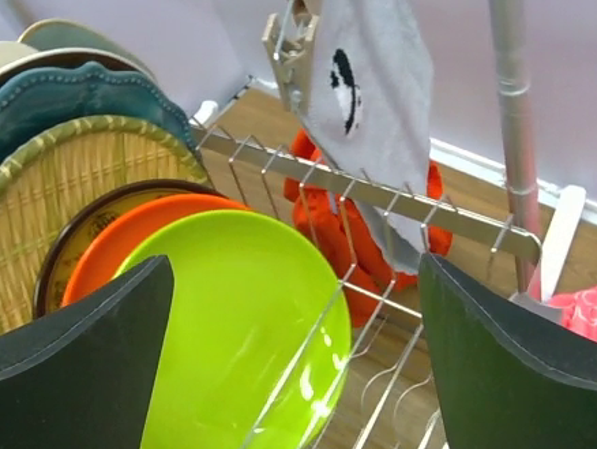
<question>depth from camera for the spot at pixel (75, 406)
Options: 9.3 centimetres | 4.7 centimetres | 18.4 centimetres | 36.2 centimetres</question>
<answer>9.3 centimetres</answer>
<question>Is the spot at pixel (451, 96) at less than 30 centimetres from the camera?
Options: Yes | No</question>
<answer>No</answer>
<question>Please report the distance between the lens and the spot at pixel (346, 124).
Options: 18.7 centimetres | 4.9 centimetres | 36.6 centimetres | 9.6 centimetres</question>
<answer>36.6 centimetres</answer>
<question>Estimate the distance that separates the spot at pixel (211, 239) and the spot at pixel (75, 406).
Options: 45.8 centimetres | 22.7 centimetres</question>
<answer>22.7 centimetres</answer>
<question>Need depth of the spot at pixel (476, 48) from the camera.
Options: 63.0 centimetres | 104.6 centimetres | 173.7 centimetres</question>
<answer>63.0 centimetres</answer>
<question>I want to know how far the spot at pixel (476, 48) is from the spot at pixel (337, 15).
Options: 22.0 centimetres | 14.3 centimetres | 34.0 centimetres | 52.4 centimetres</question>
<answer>34.0 centimetres</answer>
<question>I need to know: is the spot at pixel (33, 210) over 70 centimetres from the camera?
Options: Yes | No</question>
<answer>No</answer>
